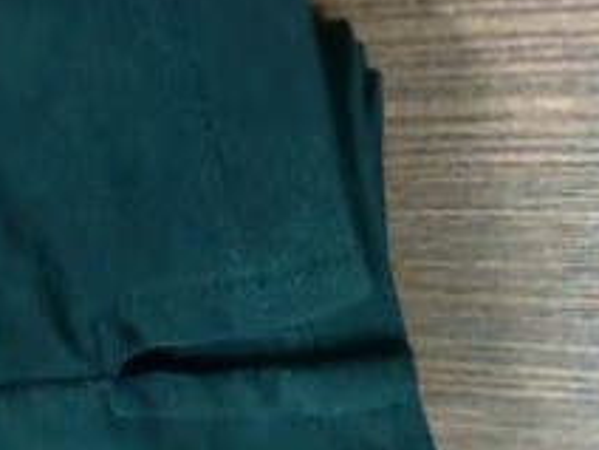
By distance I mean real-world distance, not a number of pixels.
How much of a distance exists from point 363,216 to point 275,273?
1.5 centimetres

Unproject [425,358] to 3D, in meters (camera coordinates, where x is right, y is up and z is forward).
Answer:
(0.022, -0.024, 0.165)

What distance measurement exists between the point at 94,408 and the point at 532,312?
2.98 inches

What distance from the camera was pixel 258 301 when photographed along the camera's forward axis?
0.140 meters

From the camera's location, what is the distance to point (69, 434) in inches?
6.06

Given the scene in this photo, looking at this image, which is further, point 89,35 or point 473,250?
point 473,250

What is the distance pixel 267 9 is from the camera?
0.425 ft

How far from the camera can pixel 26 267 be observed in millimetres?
143

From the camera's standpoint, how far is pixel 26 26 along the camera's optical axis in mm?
132

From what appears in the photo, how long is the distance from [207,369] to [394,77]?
0.179ft

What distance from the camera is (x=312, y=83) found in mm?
130

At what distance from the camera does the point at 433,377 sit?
0.545ft

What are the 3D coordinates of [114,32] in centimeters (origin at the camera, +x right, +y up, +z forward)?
(-2.7, 2.7, 13.1)

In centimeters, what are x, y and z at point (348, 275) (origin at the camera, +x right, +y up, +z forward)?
(0.7, -0.8, 13.7)

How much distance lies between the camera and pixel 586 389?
0.164 metres

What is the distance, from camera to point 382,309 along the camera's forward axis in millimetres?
144

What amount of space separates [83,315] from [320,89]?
0.172 ft

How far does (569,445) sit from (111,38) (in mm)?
108

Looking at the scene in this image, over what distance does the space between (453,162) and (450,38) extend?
0.064ft
